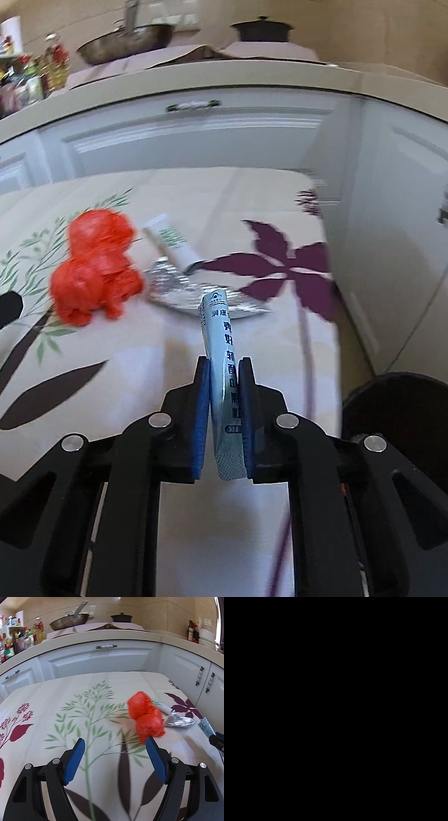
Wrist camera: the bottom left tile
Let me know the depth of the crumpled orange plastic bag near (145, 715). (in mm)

Looks like 149mm.

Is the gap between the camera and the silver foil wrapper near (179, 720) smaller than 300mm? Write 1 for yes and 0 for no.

1

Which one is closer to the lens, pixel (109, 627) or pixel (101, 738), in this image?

Pixel (101, 738), by the look of it.

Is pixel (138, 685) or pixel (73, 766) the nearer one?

Pretty sure it's pixel (73, 766).

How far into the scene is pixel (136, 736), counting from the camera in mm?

Close to 170mm.

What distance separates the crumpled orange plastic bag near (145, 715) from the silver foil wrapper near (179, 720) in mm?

About 84mm apart.

